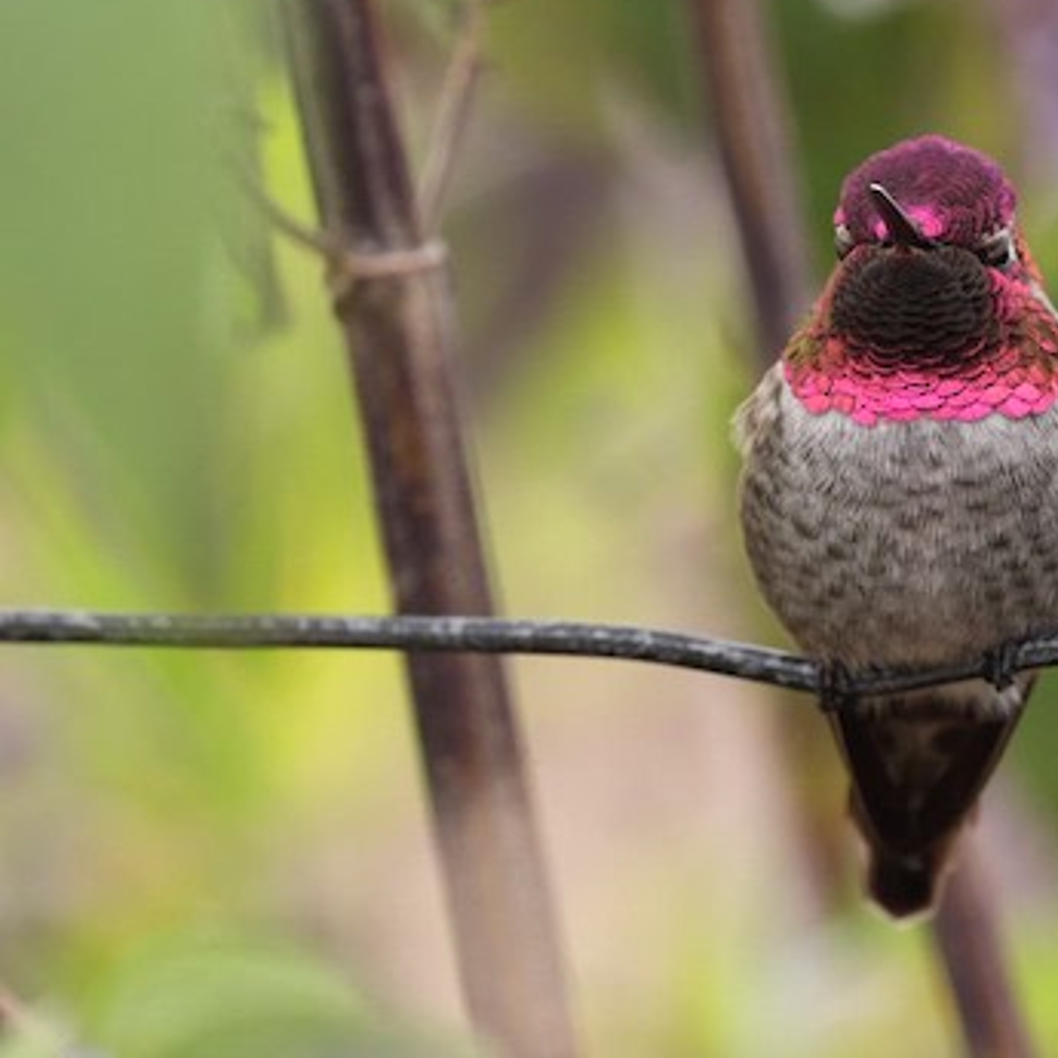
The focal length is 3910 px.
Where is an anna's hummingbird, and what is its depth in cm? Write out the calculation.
Position in the image: (933, 492)
Edge pixels: (915, 909), (939, 142)
Size in pixels = √((939 - 915)² + (909 - 142)²) = 767 px
Actual size ≈ 7.7 cm
Distance = focal length × actual size / size in pixels = 3910 × 7.7 / 767 = 39.3 cm
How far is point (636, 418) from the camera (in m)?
0.55
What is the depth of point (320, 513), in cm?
47.7
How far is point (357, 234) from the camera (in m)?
0.35
